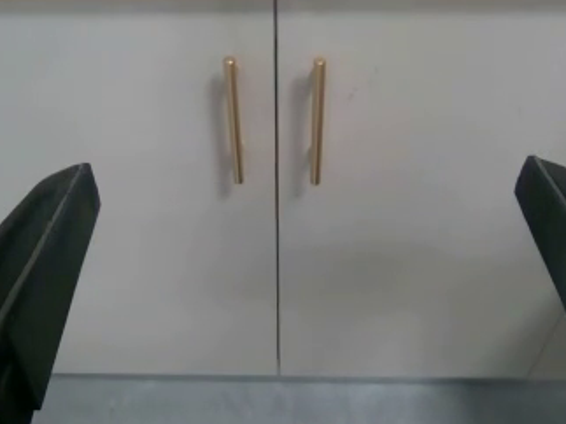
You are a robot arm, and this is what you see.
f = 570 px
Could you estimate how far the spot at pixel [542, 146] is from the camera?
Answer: Roughly 60.4 cm
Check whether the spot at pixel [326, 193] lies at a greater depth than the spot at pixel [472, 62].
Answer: Yep
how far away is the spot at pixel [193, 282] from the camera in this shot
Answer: Roughly 78.3 cm
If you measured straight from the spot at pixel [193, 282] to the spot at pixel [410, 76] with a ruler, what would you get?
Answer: Roughly 41.0 cm
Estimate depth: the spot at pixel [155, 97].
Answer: Roughly 56.1 cm
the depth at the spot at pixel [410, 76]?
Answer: Roughly 54.1 cm
